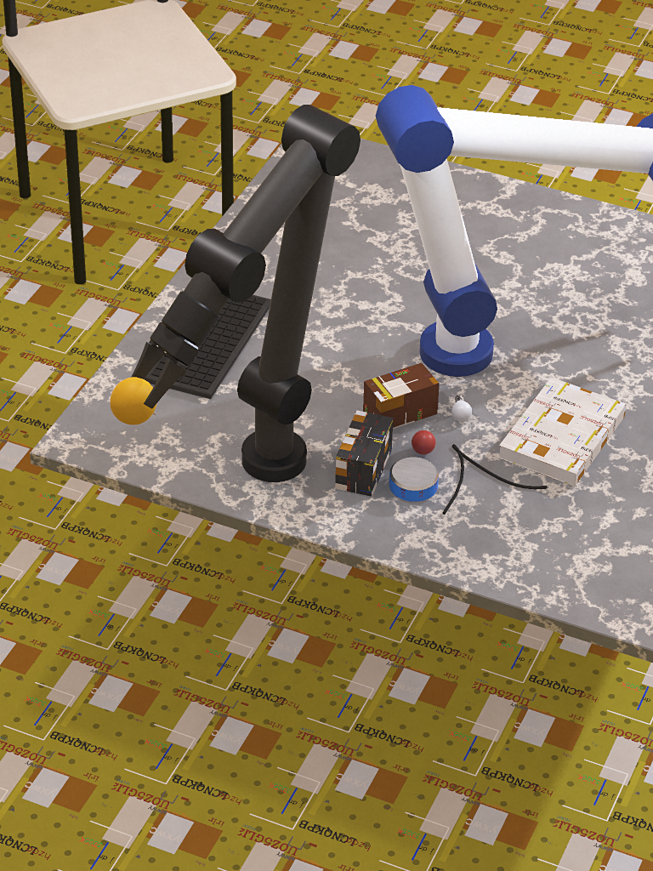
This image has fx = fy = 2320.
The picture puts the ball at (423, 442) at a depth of 4.07 metres.
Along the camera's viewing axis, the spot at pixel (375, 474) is 4.00 metres out.
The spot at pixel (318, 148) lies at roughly 3.68 metres from the camera.
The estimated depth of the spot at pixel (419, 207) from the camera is 4.02 metres.
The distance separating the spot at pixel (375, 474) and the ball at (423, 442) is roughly 0.12 metres.
